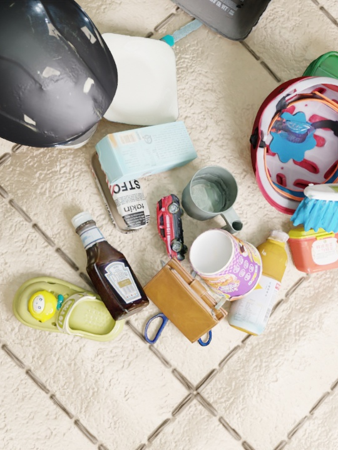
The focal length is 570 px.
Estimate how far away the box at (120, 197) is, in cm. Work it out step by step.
Endpoints: (95, 152), (127, 233)
True span ≈ 15.4 cm
Span in the image = √((127 − 95)² + (233 − 152)²) = 87 px
Depth = focal length × true span / span in the image = 570 × 15.4 / 87 = 100.9 cm
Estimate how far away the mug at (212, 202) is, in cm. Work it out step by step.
Endpoints: (226, 169), (226, 229)
True span ≈ 10.5 cm
Span in the image = 229 − 169 = 60 px
Depth = focal length × true span / span in the image = 570 × 10.5 / 60 = 99.8 cm
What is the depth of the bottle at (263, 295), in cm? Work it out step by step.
Endpoints: (282, 231), (241, 331)
True span ≈ 19.2 cm
Span in the image = √((282 − 241)² + (331 − 231)²) = 108 px
Depth = focal length × true span / span in the image = 570 × 19.2 / 108 = 101.3 cm
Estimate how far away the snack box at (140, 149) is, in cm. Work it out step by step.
Endpoints: (100, 162), (191, 139)
True span ≈ 16.2 cm
Span in the image = √((191 − 100)² + (162 − 139)²) = 94 px
Depth = focal length × true span / span in the image = 570 × 16.2 / 94 = 98.2 cm
